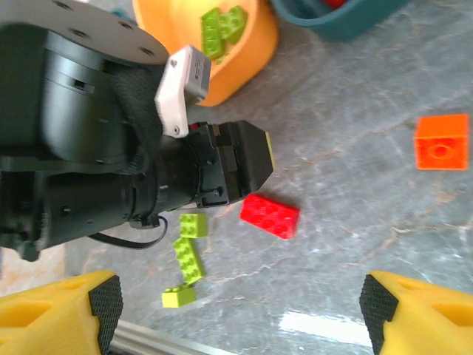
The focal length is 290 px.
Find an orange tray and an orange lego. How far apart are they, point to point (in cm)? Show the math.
Orange tray: at (171, 21), depth ≈ 44.7 cm
Orange lego: at (440, 138), depth ≈ 20.8 cm
Offset in the image plane ≈ 32.9 cm
Depth offset = 44.7 - 20.8 = 23.9 cm
Total distance = sqrt(offset in the image plane^2 + depth offset^2) = sqrt(32.9^2 + 23.9^2) = 40.7 cm
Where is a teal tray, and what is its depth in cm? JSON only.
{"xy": [344, 24], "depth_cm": 24.2}
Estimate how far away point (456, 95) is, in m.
0.23
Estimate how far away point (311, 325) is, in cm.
29.1
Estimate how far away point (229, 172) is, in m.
0.21
